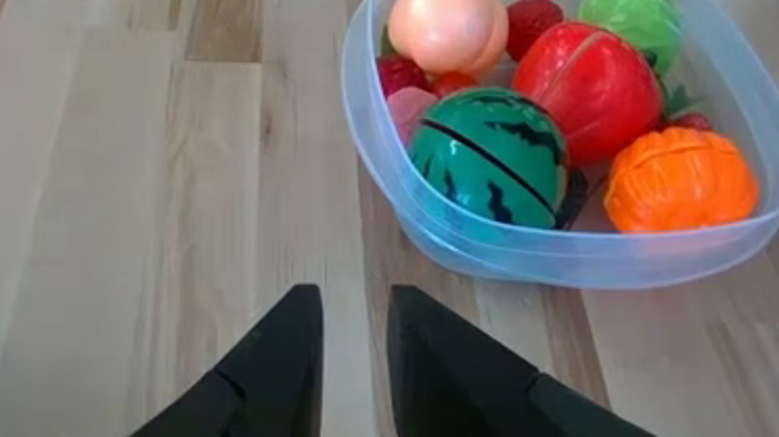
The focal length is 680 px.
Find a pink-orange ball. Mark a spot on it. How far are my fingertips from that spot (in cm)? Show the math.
Where the fingertips would meet: pixel (367, 321), depth: about 11.0 cm
Pink-orange ball: pixel (444, 19), depth: about 28.7 cm
Forward = object depth - fingertip depth = 28.7 - 11.0 = 17.7 cm
Right of the fingertips: about 4.9 cm
Down from the fingertips: about -9.7 cm
Total distance = sqrt(forward^2 + right^2 + down^2) = sqrt(17.7^2 + 4.9^2 + (-9.7)^2) = 20.8 cm
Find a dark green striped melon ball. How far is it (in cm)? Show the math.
Pixel: (488, 164)
Opposite edges: (415, 133), (567, 171)
Apparent span = sqrt((567 - 415)^2 + (171 - 133)^2) = 157 px
Real span: about 5.7 cm
Depth = focal length * real span / apparent span = 680 * 5.7 / 157 = 24.7 cm
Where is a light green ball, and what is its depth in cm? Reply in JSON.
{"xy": [631, 13], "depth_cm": 29.1}
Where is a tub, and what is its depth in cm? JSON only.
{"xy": [719, 247], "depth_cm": 24.3}
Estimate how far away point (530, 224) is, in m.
0.246
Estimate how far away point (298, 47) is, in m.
0.342
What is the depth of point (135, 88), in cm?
32.0
